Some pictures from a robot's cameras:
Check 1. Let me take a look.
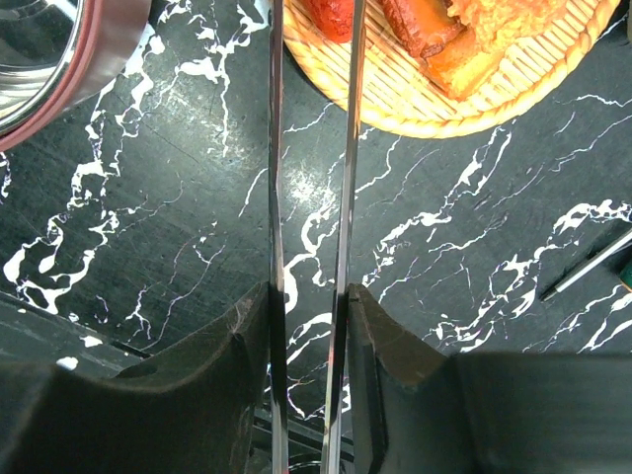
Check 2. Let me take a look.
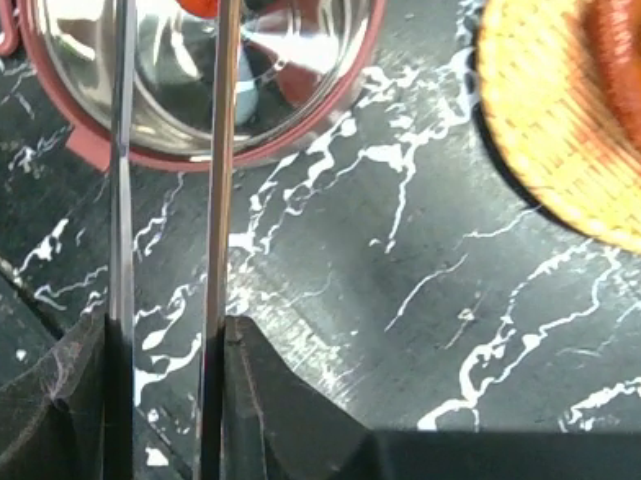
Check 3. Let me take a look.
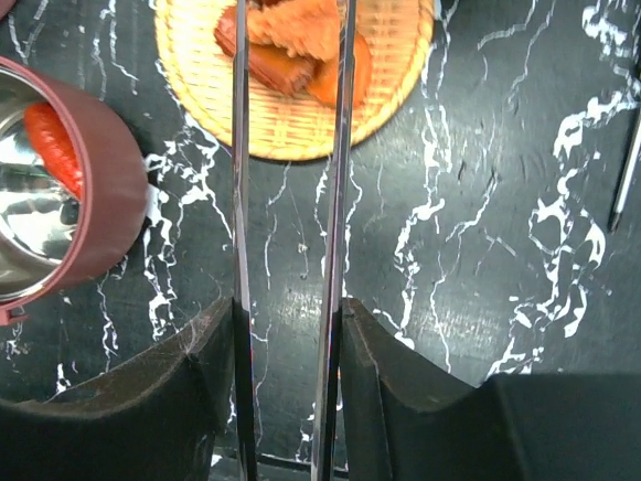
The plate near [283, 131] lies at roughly 31.9 centimeters from the camera.
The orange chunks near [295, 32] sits 27.0 centimeters from the camera.
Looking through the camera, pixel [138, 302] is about 35.8 centimeters away.
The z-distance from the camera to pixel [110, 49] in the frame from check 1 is 15.5 centimeters.
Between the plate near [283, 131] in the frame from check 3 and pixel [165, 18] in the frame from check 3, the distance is 10.7 centimeters.
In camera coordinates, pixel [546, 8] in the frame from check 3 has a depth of 31.4 centimeters.
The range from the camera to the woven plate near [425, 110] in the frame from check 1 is 22.6 centimeters.
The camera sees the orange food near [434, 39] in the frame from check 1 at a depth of 18.7 centimeters.
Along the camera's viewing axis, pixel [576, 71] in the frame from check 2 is 33.6 centimeters out.
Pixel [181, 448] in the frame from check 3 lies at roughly 8.2 centimeters from the camera.
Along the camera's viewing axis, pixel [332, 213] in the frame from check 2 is 36.2 centimeters out.
